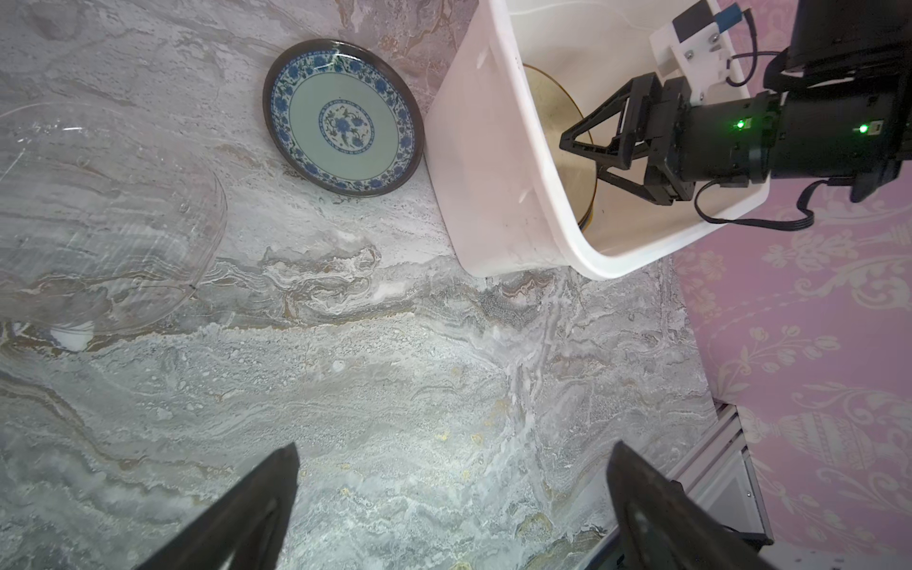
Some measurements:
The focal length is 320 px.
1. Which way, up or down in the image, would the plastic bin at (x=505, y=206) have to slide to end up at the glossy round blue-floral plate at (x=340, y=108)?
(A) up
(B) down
A
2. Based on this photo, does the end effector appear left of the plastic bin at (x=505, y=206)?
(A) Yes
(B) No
A
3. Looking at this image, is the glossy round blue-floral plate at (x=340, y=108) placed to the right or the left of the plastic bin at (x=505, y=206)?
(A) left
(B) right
A
